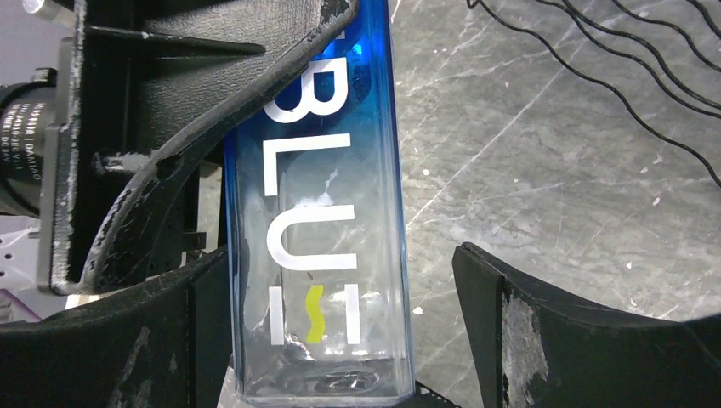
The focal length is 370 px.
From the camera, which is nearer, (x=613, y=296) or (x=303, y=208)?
(x=303, y=208)

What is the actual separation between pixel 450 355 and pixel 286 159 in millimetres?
363

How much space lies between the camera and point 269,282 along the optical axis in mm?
118

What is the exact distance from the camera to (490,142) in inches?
16.14

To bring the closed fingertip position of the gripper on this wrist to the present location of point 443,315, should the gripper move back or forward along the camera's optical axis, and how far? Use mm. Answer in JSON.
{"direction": "forward", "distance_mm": 265}

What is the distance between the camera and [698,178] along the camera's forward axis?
344 mm

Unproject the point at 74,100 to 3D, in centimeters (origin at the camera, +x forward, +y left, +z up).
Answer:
(10.2, 8.2, 2.8)

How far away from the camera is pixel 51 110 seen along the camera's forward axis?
13.6 cm

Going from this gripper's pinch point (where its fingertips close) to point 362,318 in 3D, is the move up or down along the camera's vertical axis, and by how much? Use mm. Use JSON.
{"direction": "down", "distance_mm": 18}

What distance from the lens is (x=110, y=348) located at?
0.069 meters

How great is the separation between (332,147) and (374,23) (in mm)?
43

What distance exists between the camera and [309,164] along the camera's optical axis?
11.8cm

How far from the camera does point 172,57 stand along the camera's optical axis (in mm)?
116

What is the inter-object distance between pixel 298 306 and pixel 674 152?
0.404 metres

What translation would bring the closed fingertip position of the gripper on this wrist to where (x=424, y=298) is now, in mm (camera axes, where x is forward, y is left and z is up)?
(273, -72, -92)

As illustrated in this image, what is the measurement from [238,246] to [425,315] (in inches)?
13.31

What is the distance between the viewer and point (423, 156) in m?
0.434

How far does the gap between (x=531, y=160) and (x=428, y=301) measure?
0.631 ft

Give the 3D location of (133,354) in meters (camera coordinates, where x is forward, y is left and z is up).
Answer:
(0.075, 0.048, -0.031)

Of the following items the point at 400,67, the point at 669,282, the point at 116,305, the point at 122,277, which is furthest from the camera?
the point at 400,67

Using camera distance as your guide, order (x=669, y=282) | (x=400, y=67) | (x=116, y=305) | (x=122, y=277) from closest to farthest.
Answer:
1. (x=116, y=305)
2. (x=122, y=277)
3. (x=669, y=282)
4. (x=400, y=67)

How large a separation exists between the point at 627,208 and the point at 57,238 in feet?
1.414

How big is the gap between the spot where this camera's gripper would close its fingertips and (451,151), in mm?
303

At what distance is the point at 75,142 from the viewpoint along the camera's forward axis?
0.102 m

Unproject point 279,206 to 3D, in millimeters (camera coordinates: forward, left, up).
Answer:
(119, 28, -1)

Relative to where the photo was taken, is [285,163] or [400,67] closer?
[285,163]

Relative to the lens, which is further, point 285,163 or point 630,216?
point 630,216
